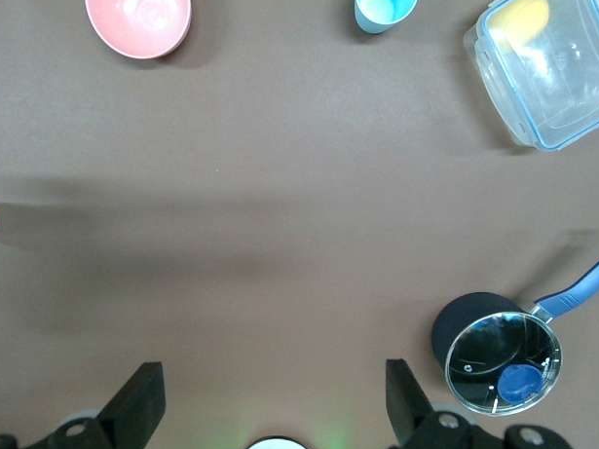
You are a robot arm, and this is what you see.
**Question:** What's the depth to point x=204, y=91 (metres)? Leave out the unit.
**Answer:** 0.552

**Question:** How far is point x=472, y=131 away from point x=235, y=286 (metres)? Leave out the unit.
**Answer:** 0.440

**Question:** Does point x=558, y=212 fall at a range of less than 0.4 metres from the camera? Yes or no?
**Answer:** No

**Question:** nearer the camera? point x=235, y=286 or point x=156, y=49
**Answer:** point x=156, y=49

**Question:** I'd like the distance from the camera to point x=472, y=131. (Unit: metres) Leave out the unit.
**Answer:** 0.558

